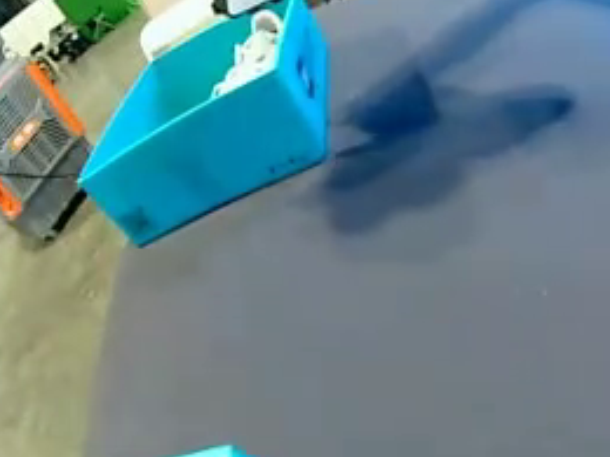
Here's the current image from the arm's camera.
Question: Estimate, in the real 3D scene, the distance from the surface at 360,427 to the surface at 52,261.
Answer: 308.7 centimeters

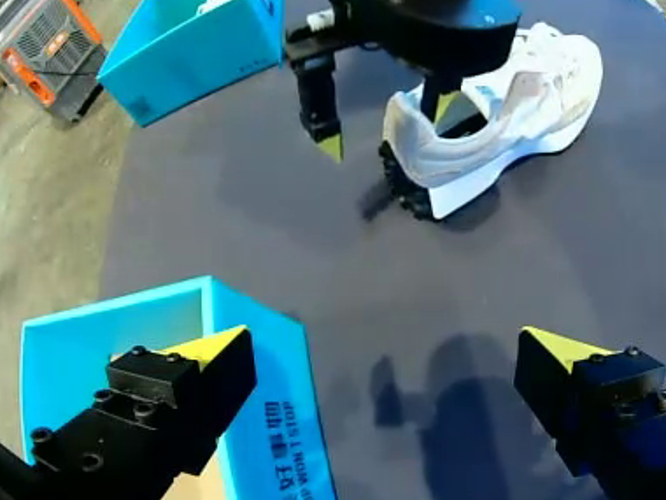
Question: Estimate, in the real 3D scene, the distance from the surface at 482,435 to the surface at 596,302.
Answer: 15.1 centimeters

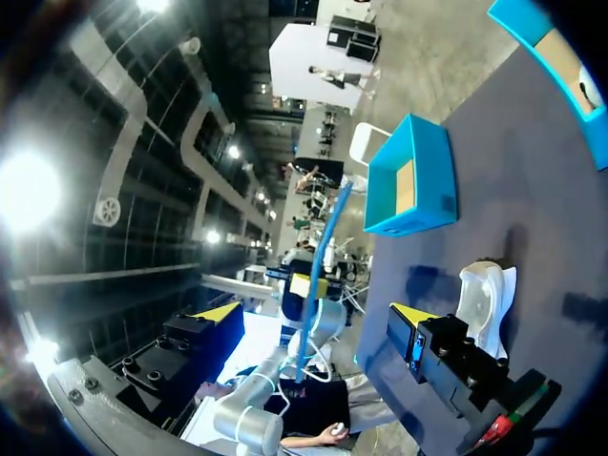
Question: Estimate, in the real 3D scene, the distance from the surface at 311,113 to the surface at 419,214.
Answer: 702.9 centimeters

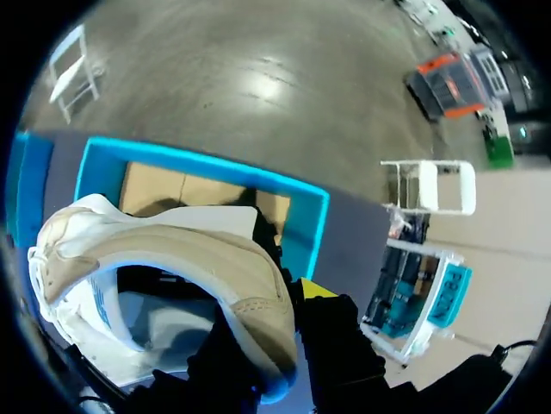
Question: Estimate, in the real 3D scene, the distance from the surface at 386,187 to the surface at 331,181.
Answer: 64.2 centimeters

